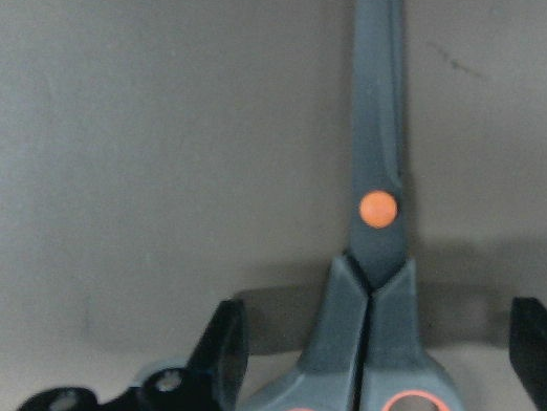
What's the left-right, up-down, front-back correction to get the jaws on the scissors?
Approximately 0.5 cm left, 0.8 cm down and 1.7 cm back.
